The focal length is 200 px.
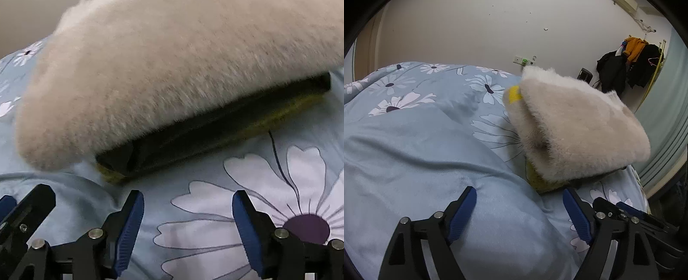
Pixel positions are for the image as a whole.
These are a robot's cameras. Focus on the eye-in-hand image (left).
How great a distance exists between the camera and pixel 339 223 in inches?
5.28

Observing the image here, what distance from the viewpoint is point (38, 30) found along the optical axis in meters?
1.37

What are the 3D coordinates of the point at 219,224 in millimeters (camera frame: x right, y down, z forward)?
(41, 75, 165)

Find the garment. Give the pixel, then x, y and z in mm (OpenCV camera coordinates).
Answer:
(187, 55), at (9, -49, 110)

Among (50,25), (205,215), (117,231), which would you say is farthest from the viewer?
(50,25)

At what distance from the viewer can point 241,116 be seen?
162 millimetres

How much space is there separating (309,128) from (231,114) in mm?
121

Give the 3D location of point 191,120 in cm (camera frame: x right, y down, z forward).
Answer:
(1.4, -1.4, 14.7)

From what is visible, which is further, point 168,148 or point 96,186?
point 96,186

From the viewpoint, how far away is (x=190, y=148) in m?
0.17

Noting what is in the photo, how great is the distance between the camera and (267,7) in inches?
4.44

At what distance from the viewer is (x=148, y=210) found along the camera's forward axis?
0.19 metres

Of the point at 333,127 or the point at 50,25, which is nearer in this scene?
the point at 333,127

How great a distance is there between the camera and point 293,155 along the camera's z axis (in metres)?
0.19

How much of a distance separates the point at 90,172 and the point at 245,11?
21.7 cm

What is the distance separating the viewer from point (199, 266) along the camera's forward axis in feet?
0.48

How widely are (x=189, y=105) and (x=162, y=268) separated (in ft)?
0.45

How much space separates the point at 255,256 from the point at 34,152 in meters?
0.14
